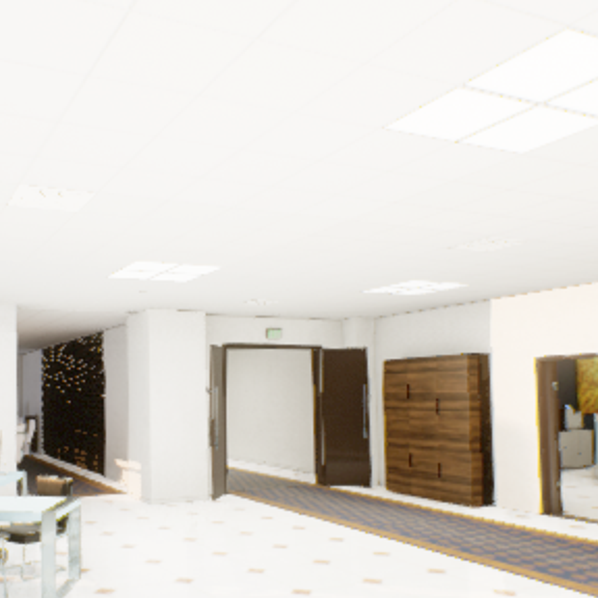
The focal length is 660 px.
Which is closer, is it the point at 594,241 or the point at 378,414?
the point at 594,241

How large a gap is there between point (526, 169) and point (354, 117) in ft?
4.83

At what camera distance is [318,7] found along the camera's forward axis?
242 centimetres

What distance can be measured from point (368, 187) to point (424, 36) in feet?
6.11

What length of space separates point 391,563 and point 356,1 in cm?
556

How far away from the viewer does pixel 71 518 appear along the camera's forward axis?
5.69 m

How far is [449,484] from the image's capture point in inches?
405

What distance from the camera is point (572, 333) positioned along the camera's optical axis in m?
9.44

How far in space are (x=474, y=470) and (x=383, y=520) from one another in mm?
1915

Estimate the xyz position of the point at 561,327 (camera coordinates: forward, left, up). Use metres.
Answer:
(9.57, -3.32, -0.44)

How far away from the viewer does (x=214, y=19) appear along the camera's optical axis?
2.42 m

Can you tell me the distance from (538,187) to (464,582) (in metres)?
3.43

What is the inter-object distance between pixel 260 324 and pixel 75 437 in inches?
243

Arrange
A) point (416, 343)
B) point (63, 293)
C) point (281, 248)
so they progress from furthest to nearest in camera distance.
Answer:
point (416, 343)
point (63, 293)
point (281, 248)

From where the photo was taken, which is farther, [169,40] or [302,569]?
[302,569]

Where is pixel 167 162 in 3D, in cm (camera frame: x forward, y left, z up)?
(378, 77, 76)

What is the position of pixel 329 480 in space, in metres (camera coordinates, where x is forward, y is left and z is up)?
(11.97, -0.48, -3.29)

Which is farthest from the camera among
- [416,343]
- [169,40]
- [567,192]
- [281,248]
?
[416,343]

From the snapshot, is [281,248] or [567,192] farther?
[281,248]

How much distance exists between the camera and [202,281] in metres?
7.78

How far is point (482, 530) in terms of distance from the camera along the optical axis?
326 inches

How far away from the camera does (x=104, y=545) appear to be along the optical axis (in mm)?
6958

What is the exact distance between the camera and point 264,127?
341 centimetres
